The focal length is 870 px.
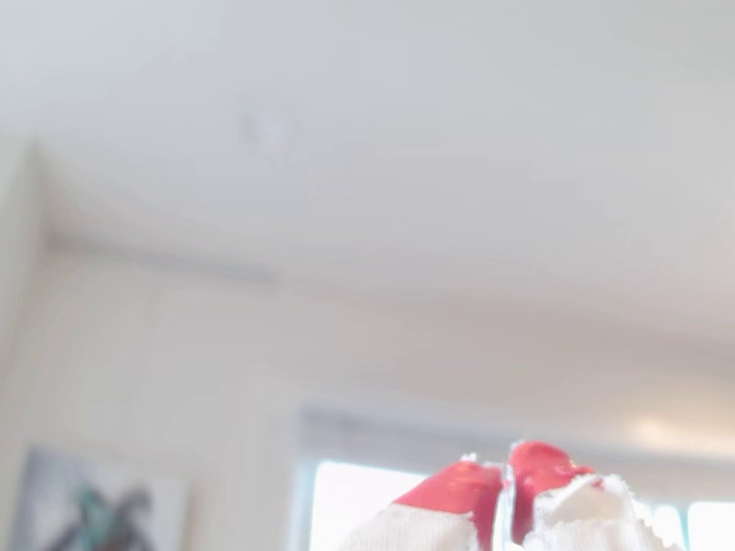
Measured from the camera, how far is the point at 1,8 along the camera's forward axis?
1.330m

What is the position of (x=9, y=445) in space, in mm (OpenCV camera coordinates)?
(-712, 328, 1518)

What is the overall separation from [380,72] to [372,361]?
60.8 cm

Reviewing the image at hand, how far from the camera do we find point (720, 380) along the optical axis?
1734 millimetres

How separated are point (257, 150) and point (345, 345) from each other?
1.463ft

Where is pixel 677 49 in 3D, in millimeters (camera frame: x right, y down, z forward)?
(472, -354, 1216)

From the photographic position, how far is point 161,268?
179.5 centimetres

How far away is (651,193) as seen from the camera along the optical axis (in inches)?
56.79

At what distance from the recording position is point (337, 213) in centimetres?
160.1

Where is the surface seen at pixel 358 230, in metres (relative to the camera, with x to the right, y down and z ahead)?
(-0.017, -0.085, 1.627)

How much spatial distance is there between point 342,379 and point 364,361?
0.197 feet

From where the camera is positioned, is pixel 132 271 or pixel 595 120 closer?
pixel 595 120

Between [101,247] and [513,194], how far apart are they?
885 mm

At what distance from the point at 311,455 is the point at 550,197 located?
65.8cm

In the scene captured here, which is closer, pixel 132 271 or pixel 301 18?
pixel 301 18

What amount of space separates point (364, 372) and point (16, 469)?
73.1 centimetres

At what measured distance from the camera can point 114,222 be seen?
171.7cm

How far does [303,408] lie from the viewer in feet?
5.340

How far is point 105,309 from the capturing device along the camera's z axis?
1721 millimetres

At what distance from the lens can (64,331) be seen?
66.29 inches
